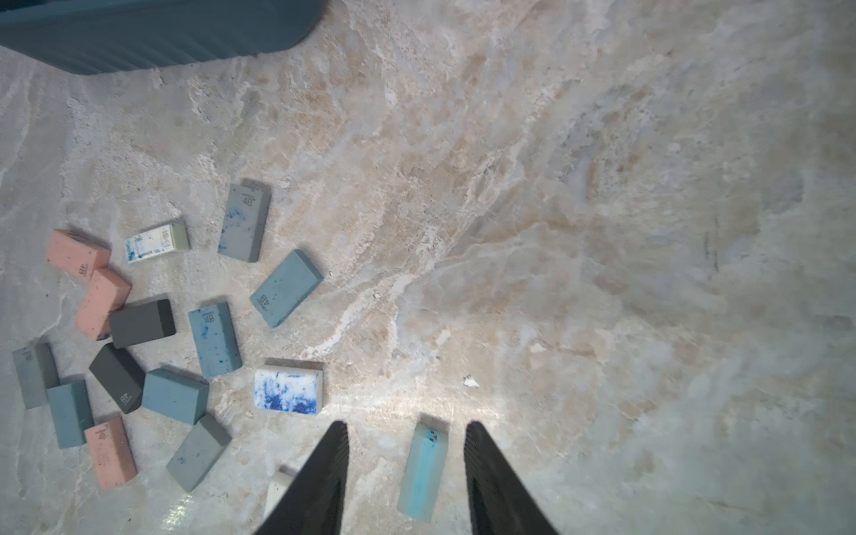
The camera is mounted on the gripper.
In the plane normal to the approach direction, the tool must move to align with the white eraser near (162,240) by 17 cm to the left and 1 cm up.
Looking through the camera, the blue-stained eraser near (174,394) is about 21 cm away.
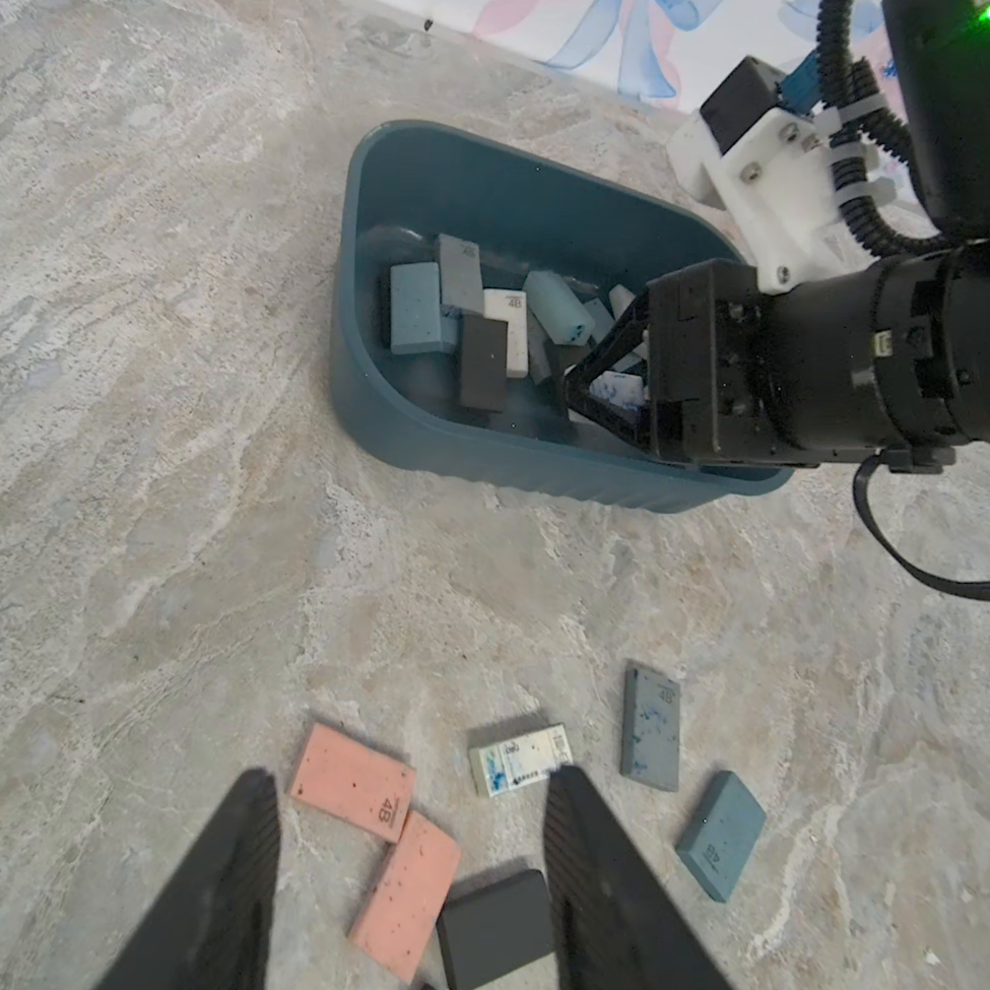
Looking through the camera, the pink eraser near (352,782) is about 25 cm away.
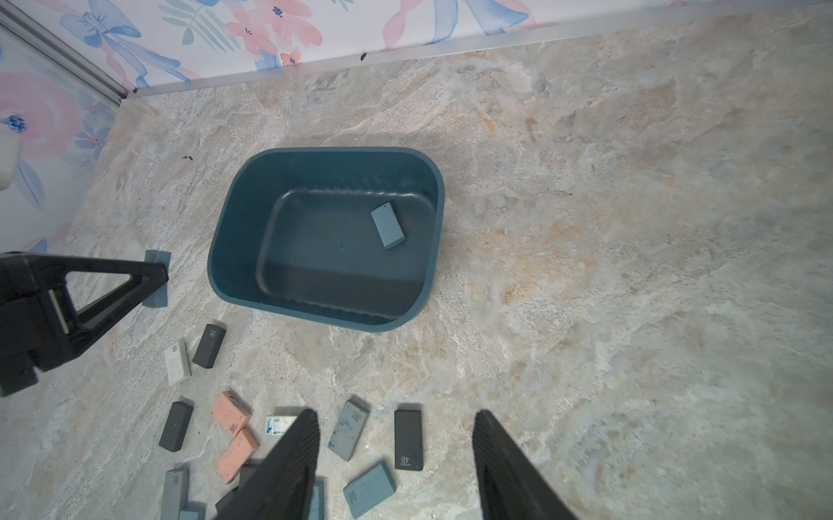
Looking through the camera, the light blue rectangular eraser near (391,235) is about 32 cm away.
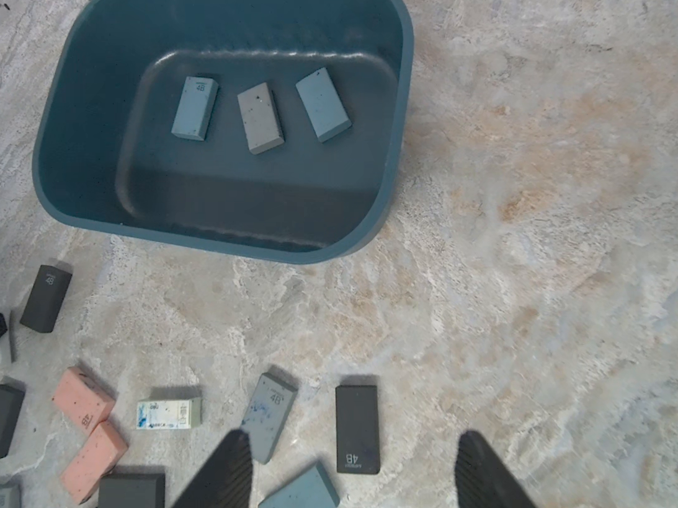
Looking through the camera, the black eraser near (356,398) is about 25 cm away.
